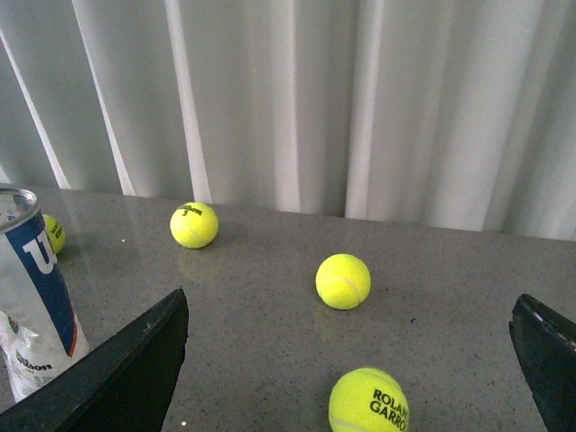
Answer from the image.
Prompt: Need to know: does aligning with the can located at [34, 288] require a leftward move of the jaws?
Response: yes

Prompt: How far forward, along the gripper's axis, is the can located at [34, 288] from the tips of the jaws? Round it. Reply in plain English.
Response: Something like 5 in.

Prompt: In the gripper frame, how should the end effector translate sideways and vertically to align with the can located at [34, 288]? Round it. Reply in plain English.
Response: Shift 8 in to the left and 4 in down.

